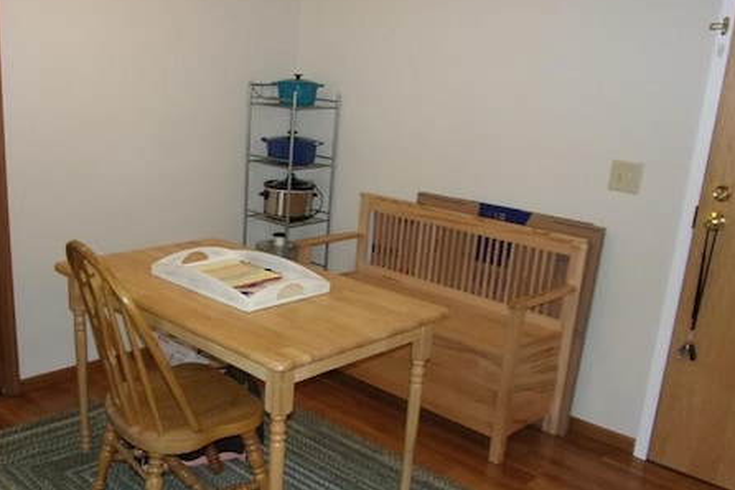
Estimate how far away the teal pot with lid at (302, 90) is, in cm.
369.1
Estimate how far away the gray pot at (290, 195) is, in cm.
379.5
